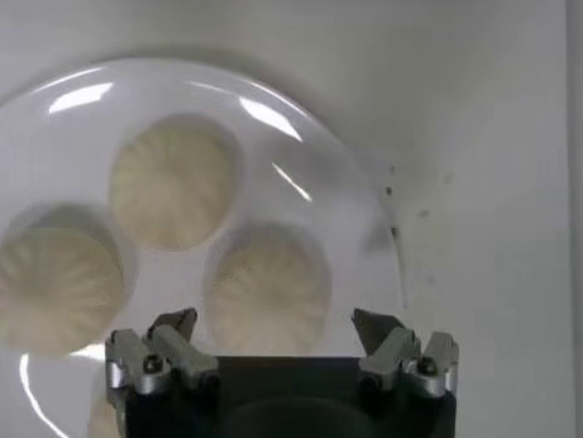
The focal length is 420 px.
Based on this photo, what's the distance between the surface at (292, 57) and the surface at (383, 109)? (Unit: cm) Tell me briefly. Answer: The surface at (292, 57) and the surface at (383, 109) are 7.6 cm apart.
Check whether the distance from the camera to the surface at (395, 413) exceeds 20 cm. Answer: Nope.
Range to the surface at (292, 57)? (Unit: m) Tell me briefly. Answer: In camera coordinates, the surface at (292, 57) has a depth of 0.297 m.
